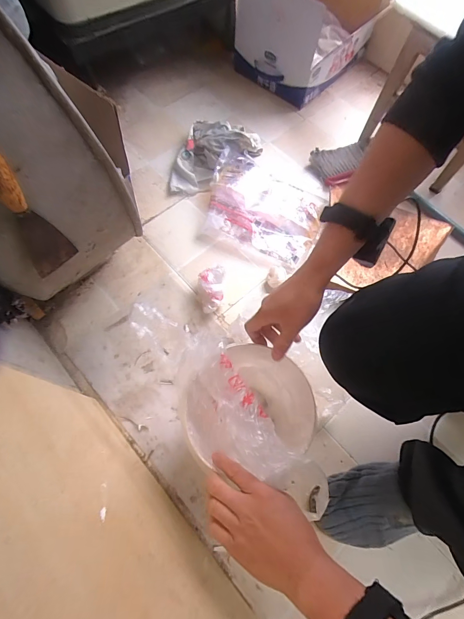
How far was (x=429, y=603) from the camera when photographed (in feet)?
1.677

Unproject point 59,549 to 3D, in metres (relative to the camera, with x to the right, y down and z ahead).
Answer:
(-0.113, 0.156, 0.209)

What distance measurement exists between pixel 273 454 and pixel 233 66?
115.3 cm

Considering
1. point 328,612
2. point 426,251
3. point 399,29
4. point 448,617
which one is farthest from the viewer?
point 399,29

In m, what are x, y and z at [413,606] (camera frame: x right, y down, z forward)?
(0.288, 0.471, 0.507)

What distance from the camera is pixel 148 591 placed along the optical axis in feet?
0.879

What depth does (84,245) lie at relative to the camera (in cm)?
45.7

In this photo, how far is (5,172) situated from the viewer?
1.001ft

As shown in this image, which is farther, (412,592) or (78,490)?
(412,592)

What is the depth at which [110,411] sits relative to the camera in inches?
23.77

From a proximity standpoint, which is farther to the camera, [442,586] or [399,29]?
[399,29]

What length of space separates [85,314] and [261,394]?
404 millimetres

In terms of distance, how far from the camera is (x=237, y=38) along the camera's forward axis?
0.836 metres

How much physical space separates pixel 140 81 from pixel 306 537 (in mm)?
1127

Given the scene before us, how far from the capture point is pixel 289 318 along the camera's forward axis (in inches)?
16.23

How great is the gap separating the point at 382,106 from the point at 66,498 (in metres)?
1.003

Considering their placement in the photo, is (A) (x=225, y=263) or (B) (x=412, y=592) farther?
(A) (x=225, y=263)

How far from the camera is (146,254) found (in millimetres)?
740

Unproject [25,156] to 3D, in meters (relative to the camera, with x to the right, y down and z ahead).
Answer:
(-0.211, -0.156, 0.326)

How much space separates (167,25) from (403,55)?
1.879 feet

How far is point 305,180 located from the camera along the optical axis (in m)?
0.839

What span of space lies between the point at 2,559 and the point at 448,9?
3.662 feet

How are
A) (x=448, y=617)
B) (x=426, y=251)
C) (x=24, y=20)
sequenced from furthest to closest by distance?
1. (x=426, y=251)
2. (x=448, y=617)
3. (x=24, y=20)
